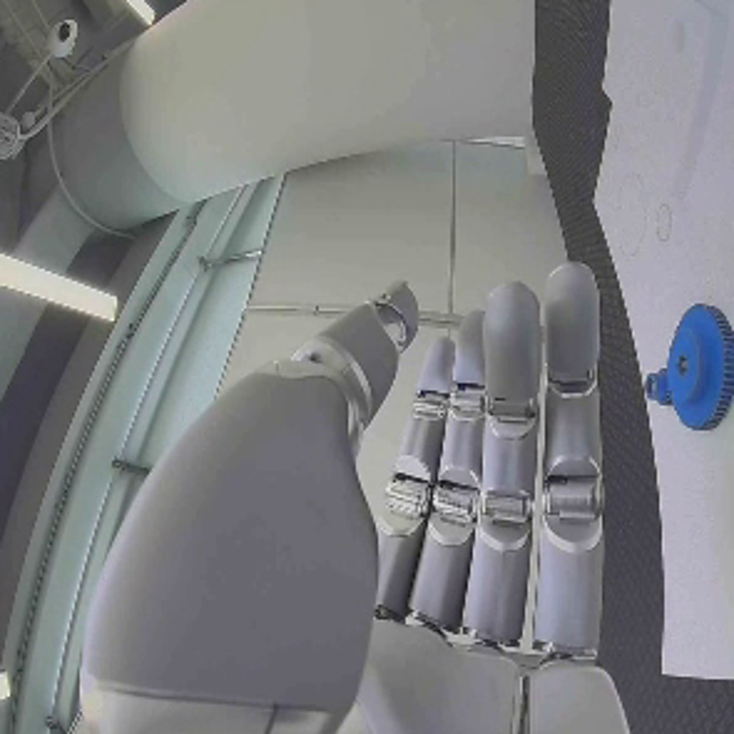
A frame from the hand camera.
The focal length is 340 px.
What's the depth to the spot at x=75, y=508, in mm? Close to 1142 millimeters.
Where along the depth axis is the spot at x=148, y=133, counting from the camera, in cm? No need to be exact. Roughly 125 centimeters from the viewpoint.
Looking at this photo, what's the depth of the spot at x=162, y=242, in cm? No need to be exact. Depth: 162 centimeters.
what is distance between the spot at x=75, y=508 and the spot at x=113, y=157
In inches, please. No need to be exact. About 55 inches.
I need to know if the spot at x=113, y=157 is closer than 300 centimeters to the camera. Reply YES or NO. YES
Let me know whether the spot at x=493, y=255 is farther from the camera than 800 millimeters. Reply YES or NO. YES
